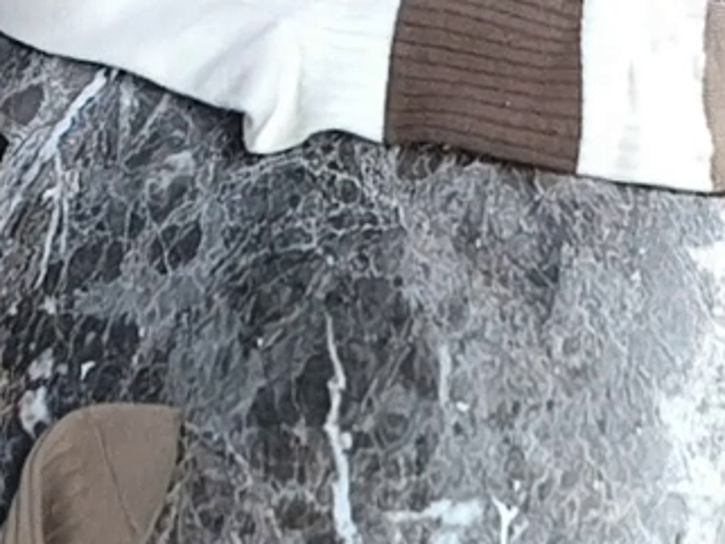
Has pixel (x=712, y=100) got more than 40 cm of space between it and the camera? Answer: no
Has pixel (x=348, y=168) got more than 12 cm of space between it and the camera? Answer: yes
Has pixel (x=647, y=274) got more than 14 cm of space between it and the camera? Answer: yes
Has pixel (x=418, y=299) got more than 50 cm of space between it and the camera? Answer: no
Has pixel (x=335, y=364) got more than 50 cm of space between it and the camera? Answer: no
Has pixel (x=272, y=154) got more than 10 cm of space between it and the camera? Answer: yes
